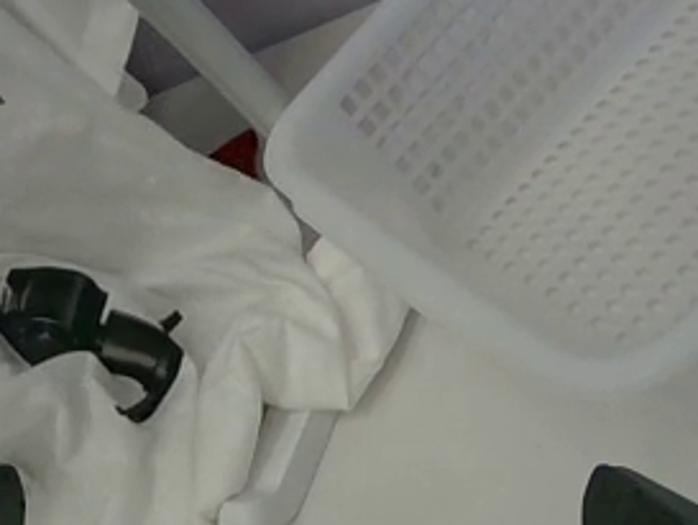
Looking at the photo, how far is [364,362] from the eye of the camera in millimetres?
479

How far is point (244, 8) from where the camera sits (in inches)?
30.21

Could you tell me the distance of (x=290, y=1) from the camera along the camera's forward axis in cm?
75.4

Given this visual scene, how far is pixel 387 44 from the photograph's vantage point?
487 millimetres

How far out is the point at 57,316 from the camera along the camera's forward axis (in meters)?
0.495

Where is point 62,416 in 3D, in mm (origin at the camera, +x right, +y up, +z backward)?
(-150, -80, -515)

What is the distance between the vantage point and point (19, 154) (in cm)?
50.6

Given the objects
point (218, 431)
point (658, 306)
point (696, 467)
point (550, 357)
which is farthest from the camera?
point (218, 431)

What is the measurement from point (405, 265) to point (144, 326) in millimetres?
202

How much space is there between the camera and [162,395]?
20.15 inches

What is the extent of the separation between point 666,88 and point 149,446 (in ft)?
1.009

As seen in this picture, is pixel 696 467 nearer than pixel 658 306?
Yes

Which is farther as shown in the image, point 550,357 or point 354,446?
point 354,446

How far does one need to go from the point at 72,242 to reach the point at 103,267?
0.069ft

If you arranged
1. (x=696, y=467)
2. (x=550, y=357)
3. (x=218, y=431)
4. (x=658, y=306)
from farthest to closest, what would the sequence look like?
1. (x=218, y=431)
2. (x=658, y=306)
3. (x=696, y=467)
4. (x=550, y=357)

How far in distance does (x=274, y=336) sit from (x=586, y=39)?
21.9 centimetres

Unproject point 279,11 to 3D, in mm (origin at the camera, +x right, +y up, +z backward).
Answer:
(-52, 185, -763)

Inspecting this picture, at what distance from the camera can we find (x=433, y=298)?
1.128ft

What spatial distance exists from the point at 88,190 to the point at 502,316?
29.2 cm

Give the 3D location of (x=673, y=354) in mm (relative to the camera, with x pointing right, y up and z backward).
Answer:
(91, -26, -284)

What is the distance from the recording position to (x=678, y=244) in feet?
1.431

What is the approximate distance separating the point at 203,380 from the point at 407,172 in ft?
0.474
